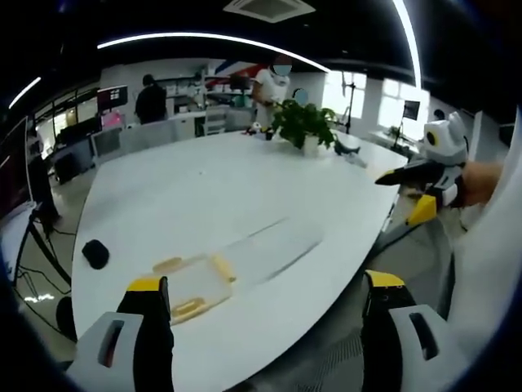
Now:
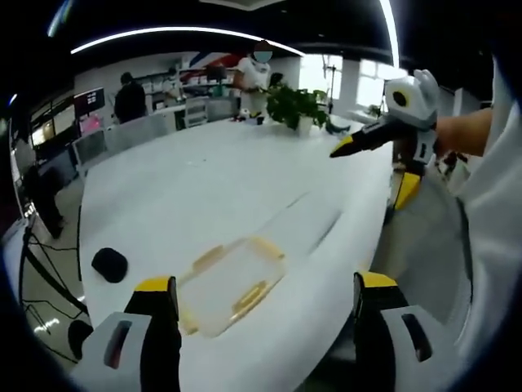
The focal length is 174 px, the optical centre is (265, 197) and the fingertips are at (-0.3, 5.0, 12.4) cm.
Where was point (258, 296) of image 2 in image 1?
[196, 309]
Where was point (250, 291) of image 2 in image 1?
[187, 303]
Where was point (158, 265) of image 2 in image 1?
[133, 262]
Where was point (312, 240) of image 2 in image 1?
[272, 269]
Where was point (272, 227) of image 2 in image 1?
[236, 249]
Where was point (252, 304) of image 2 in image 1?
[189, 315]
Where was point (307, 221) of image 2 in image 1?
[275, 248]
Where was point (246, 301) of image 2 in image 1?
[183, 310]
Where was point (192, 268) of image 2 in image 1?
[152, 270]
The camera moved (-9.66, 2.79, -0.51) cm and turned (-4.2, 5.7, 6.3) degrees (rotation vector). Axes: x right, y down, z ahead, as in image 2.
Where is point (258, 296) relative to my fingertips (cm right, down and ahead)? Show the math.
In image 1: (196, 309)
Lens distortion: too large to triangulate
Estimated depth ≈ 21.4 cm
Right of the camera ≈ -0.9 cm
Down from the camera ≈ 13.8 cm
Offset = (right, down, depth) - fingertips = (-0.9, 13.8, 21.4) - (-0.3, 5.0, 12.4) = (-0.6, 8.8, 9.0) cm
Would the fingertips close on that exact spot? no
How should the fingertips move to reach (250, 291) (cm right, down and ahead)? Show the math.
In image 1: (187, 303)
Lens distortion: too large to triangulate
Estimated depth ≈ 20.5 cm
Right of the camera ≈ -1.9 cm
Down from the camera ≈ 12.4 cm
Offset = (right, down, depth) - fingertips = (-1.9, 12.4, 20.5) - (-0.3, 5.0, 12.4) = (-1.6, 7.4, 8.1) cm
Would the fingertips close on that exact spot? no
